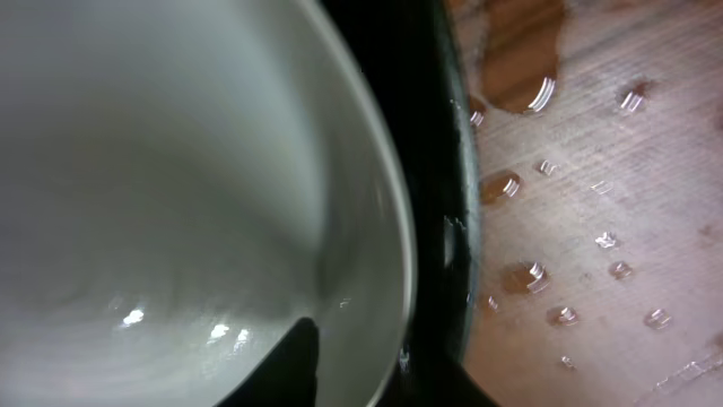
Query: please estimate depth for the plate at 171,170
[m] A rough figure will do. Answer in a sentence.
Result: By my estimate, the plate at 171,170 is 0.09 metres from the camera.
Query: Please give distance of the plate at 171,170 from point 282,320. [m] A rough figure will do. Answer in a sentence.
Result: Point 282,320 lies at a distance from the plate at 171,170 of about 0.05 metres.
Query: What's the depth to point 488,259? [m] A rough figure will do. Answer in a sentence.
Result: The estimated depth of point 488,259 from the camera is 0.11 metres.
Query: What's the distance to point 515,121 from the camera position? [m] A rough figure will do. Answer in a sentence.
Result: Point 515,121 is at a depth of 0.09 metres.
